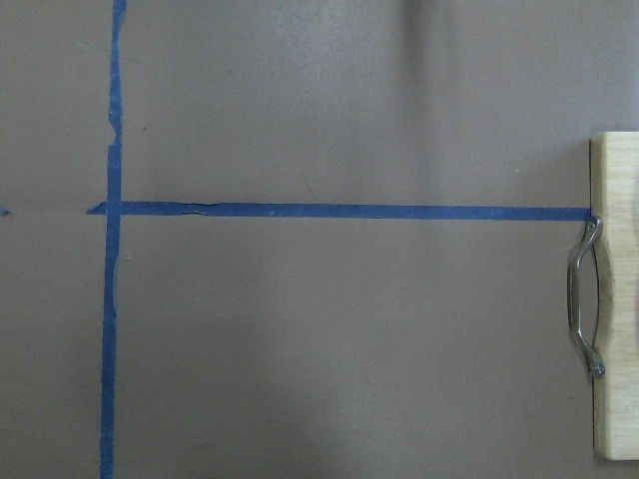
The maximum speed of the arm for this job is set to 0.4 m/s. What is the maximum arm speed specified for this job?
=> 0.4 m/s
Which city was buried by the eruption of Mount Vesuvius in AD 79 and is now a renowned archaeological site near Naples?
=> The city was Pompeii.
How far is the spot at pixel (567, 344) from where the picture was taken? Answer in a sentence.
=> Its depth is about 34.6 cm.
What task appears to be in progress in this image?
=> Unclear; possibly handling the wooden object
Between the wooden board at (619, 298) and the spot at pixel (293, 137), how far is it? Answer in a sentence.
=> They're about 26.5 cm apart.
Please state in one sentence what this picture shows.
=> The picture shows a plain greyish-brown surface marked with strips of blue tape, with a pale wooden object bearing a metal handle at the right edge.
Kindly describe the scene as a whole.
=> A flat, greyish-brown surface fills most of the view, and strips of blue tape cross on its left side. A pale wooden piece with a curved metal handle is partly visible at the right. The rest of the surface is largely empty, with soft shadows upon it.
